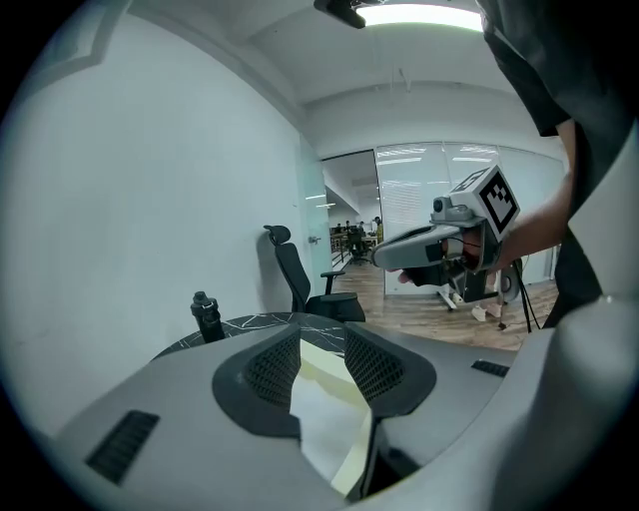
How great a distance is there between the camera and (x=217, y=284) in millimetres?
806

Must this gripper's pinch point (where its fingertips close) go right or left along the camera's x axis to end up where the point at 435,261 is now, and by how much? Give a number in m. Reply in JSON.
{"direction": "right", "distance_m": 0.119}

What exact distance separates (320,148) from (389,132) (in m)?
1.08

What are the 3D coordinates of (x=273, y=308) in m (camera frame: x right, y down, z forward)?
(-0.406, 0.478, 1.255)

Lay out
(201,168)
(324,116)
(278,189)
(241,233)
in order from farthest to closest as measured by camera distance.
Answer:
1. (324,116)
2. (278,189)
3. (241,233)
4. (201,168)

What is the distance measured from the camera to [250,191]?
106.3 centimetres

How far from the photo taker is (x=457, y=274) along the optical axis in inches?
5.91

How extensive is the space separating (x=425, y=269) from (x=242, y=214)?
1.12 metres

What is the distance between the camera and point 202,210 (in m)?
0.72

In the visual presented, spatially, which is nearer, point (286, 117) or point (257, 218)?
point (257, 218)

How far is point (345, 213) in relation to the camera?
13.167ft

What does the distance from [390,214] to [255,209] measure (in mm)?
1796

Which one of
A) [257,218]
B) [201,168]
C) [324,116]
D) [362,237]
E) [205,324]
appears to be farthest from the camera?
[362,237]

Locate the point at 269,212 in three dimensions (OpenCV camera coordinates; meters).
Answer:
(-0.444, -0.380, 1.273)

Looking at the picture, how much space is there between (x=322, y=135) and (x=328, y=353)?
2793 millimetres

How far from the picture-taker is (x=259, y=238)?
115.7 cm

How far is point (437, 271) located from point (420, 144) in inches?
97.98

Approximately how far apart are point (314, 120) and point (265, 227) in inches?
90.96

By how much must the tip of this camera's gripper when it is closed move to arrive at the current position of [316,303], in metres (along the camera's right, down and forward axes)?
(-0.035, 0.377, 1.167)

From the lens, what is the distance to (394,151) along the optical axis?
5.841ft

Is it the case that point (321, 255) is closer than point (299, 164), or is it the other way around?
point (299, 164)

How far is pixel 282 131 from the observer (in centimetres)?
141.8

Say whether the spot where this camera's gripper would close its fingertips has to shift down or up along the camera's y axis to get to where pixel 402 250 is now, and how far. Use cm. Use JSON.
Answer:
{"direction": "up", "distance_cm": 5.9}

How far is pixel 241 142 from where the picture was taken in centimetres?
93.3

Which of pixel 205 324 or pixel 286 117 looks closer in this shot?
pixel 205 324

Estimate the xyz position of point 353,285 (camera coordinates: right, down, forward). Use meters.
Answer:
(0.617, 0.554, 2.601)

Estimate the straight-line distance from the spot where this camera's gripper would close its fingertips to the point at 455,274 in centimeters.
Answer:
17.4
